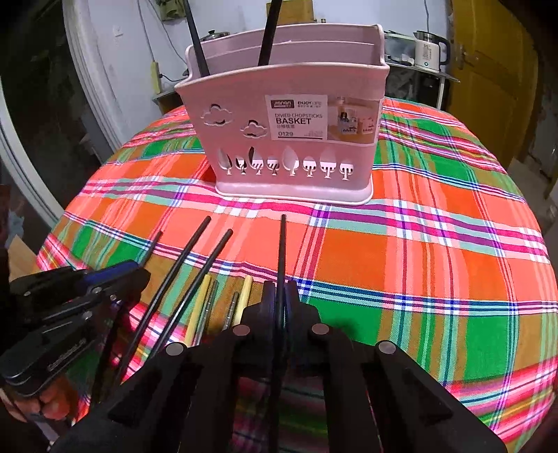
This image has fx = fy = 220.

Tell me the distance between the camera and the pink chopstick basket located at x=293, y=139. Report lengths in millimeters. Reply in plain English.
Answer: In this image, the depth of the pink chopstick basket located at x=293, y=139 is roughly 137 millimetres.
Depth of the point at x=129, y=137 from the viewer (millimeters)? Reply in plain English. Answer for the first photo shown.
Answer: The depth of the point at x=129, y=137 is 991 millimetres.
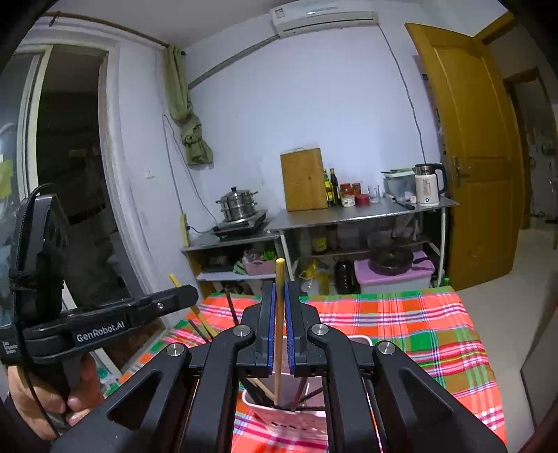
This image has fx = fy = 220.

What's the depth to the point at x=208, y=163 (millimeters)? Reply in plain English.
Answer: Looking through the camera, the point at x=208, y=163 is about 1685 millimetres away.
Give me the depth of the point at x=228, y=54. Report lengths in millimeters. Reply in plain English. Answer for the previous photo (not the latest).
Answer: The point at x=228, y=54 has a depth from the camera of 124 millimetres.
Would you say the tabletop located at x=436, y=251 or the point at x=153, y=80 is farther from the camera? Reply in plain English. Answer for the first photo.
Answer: Between the point at x=153, y=80 and the tabletop located at x=436, y=251, the one that lies farther from the camera is the point at x=153, y=80.
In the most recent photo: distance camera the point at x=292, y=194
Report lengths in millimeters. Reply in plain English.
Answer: The point at x=292, y=194 appears at a camera distance of 1601 millimetres.
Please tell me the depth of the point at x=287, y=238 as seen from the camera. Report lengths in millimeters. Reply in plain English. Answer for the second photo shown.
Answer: Looking through the camera, the point at x=287, y=238 is about 1349 millimetres away.
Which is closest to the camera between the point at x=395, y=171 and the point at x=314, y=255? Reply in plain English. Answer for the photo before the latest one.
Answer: The nearer to the camera, of the point at x=395, y=171 and the point at x=314, y=255, is the point at x=314, y=255.
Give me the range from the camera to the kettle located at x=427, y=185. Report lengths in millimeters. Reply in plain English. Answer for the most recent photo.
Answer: The picture puts the kettle located at x=427, y=185 at a depth of 959 millimetres.
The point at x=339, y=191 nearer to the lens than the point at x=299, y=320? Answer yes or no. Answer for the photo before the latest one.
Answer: No
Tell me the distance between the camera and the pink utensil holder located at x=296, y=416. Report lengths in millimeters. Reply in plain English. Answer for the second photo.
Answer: The pink utensil holder located at x=296, y=416 lies at roughly 174 millimetres from the camera.
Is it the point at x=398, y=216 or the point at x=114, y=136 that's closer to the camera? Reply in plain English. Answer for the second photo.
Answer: In the comparison between the point at x=398, y=216 and the point at x=114, y=136, the closer to the camera is the point at x=114, y=136.
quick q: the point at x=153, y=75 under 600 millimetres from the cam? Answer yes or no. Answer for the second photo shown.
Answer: No
